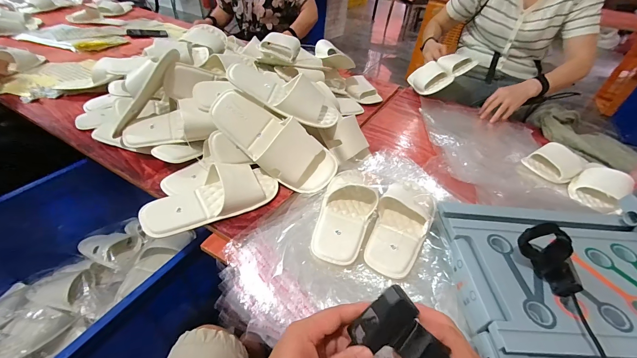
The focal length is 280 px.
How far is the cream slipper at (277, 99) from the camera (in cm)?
58.5
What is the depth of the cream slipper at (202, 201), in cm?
51.8
